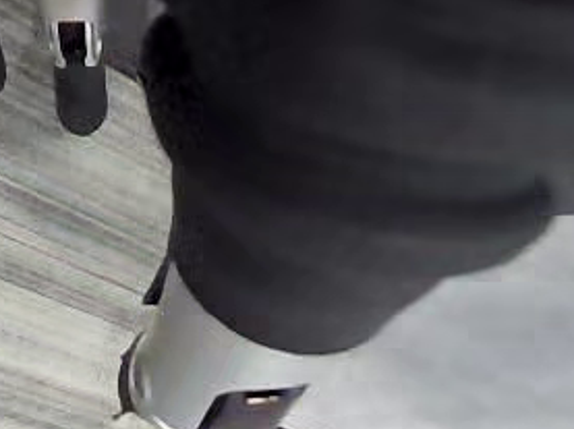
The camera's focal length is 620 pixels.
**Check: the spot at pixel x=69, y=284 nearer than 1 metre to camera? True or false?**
True

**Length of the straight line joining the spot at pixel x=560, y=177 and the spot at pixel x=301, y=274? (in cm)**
~2.5 centimetres

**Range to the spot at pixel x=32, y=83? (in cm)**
~59.2 centimetres

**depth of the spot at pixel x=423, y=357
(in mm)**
~502 millimetres

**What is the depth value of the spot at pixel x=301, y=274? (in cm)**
~6.8 centimetres

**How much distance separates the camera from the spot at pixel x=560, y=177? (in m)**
~0.060 metres

